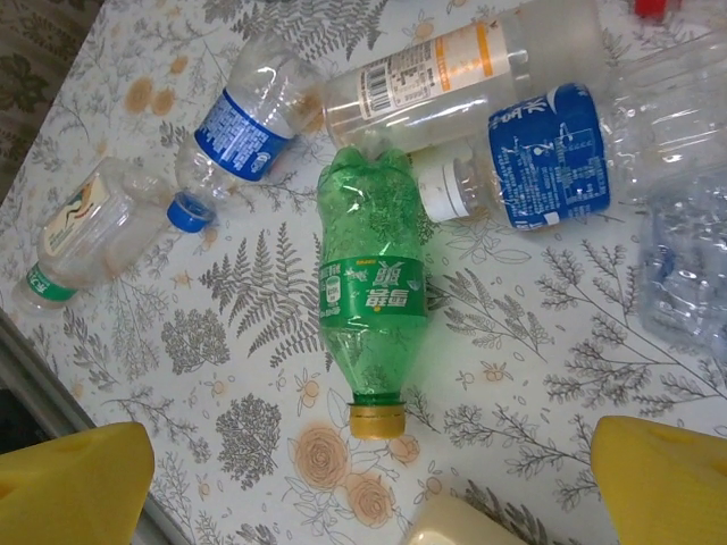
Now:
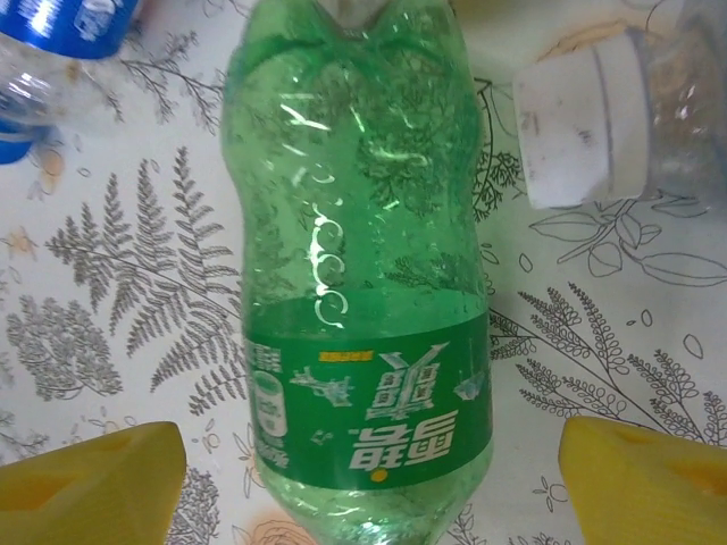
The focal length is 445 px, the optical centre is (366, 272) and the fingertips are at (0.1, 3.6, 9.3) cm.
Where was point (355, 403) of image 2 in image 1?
[368, 279]
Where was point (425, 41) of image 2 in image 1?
[397, 167]
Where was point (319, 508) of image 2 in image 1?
[353, 328]
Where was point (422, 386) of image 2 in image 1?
[393, 276]
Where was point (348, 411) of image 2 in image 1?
[365, 282]
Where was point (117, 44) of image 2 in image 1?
[261, 176]
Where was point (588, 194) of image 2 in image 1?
[445, 210]
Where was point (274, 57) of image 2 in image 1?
[336, 170]
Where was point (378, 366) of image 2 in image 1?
[377, 265]
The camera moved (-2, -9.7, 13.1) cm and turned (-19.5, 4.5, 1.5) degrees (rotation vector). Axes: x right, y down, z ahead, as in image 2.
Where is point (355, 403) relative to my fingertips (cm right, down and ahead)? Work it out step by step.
Match in image 1: (368, 279)
Lens distortion: small
Without the rotation = (368, 279) rotated by (19.5, -4.5, -1.5) degrees = (330, 122)
Shift in y = 122 - 403 = -281 px
Pixels from centre = 122 - 272 = -150 px
Depth = (focal length * move down - pixels from centre * move ahead) / shift = (445 * (-9.7) - (-150) * 13.1) / (-281) = (-4316.5 - (-1965)) / (-281) = -2351.5 / (-281) = 8.4 cm
Right of the camera = (x - centre x) * depth / focal length = (355 - 366) * 8.4 / 445 = -0.2 cm
Down from the camera = (y - centre y) * depth / focal length = (403 - 272) * 8.4 / 445 = 2.5 cm
From the fingertips = (right, down, depth) - fingertips = (-0.2, 2.5, 8.4) - (0.1, 3.6, 9.3) = (-0.3, -1.1, -0.9) cm
Is that point where the fingertips would close? maybe
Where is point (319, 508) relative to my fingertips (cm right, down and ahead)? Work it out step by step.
Match in image 1: (353, 328)
Lens distortion: small
Without the rotation = (353, 328) rotated by (19.5, -4.5, -1.5) degrees = (317, 175)
Shift in y = 175 - 508 = -333 px
Pixels from centre = 175 - 272 = -97 px
Depth = (focal length * move down - pixels from centre * move ahead) / shift = (445 * (-9.7) - (-97) * 13.1) / (-333) = (-4316.5 - (-1270.7)) / (-333) = -3045.8 / (-333) = 9.1 cm
Right of the camera = (x - centre x) * depth / focal length = (319 - 366) * 9.1 / 445 = -1.0 cm
Down from the camera = (y - centre y) * depth / focal length = (508 - 272) * 9.1 / 445 = 4.8 cm
From the fingertips = (right, down, depth) - fingertips = (-1.0, 4.8, 9.1) - (0.1, 3.6, 9.3) = (-1.1, 1.2, -0.2) cm
Is that point where the fingertips would close? maybe
